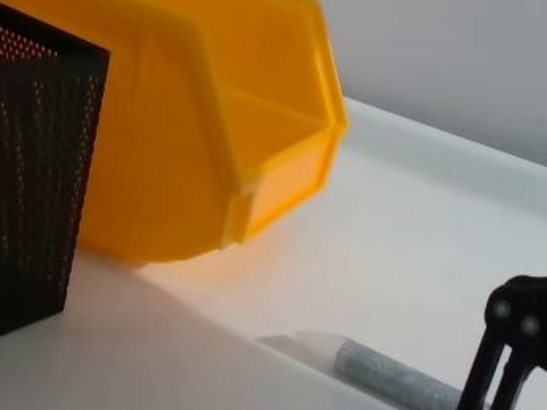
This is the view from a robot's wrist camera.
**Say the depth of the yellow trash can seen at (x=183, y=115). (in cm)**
40.0

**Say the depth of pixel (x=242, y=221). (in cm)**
41.4

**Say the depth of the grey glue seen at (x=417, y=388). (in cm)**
38.6

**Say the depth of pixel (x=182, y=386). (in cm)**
36.3

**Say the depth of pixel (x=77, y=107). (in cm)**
34.8

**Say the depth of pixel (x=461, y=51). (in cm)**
80.4

